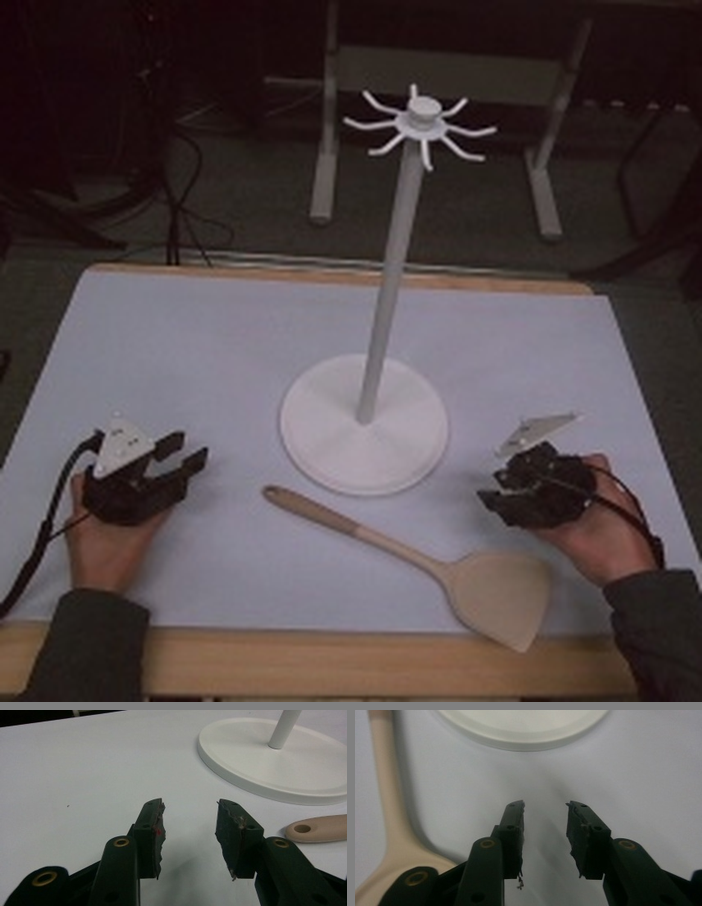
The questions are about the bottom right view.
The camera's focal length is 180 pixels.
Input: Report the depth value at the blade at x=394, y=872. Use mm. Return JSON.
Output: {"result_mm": 127}
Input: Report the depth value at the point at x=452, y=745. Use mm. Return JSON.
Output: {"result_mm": 163}
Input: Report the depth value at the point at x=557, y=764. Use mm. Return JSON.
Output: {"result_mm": 168}
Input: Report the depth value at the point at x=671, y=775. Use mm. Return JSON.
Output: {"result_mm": 176}
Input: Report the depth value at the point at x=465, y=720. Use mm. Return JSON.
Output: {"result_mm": 160}
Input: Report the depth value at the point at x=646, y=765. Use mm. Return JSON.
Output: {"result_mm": 176}
